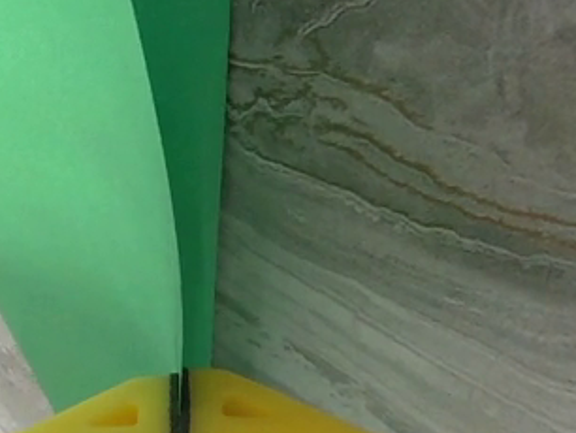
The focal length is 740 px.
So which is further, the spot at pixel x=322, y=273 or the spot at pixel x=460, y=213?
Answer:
The spot at pixel x=322, y=273
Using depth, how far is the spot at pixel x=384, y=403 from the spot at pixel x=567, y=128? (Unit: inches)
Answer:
Approximately 2.4 inches
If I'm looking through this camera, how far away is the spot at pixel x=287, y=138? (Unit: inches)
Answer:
Approximately 4.7 inches
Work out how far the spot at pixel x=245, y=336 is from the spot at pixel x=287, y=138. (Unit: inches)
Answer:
Approximately 1.9 inches
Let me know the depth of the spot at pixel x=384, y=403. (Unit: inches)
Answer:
Approximately 5.3 inches
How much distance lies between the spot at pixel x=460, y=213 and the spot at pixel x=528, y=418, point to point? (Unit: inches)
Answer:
Approximately 1.3 inches
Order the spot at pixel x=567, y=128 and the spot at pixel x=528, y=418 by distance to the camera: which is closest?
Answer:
The spot at pixel x=567, y=128
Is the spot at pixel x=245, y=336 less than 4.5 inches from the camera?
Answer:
Nope
